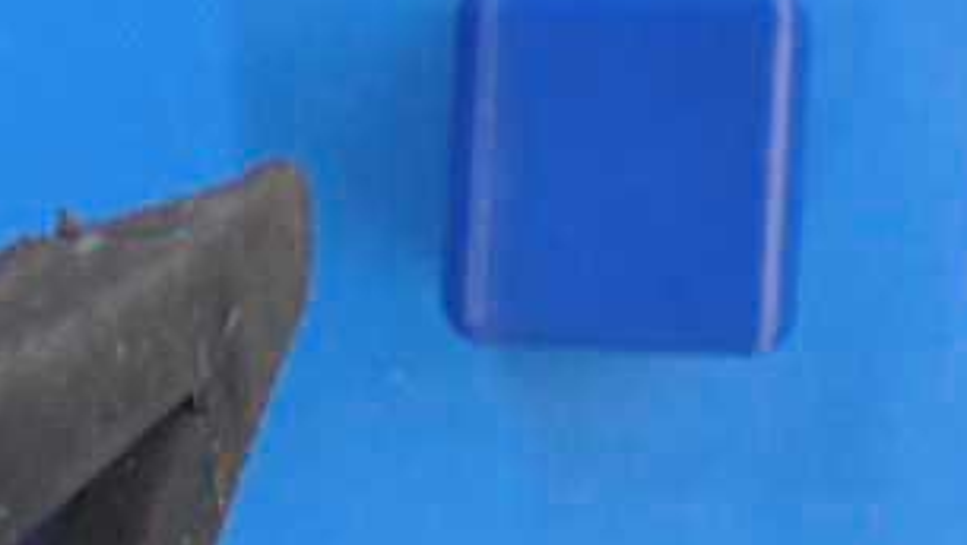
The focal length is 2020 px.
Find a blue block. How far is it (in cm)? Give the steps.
Location: (619, 166)
Opposite edges: (450, 160), (789, 169)
Size in pixels = sqrt((789 - 450)**2 + (169 - 160)**2) = 339 px
Physical size ~ 3.7 cm
Depth = focal length * physical size / size in pixels = 2020 * 3.7 / 339 = 22.0 cm
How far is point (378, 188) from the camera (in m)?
0.258
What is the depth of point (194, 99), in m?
0.257
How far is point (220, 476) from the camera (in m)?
0.146
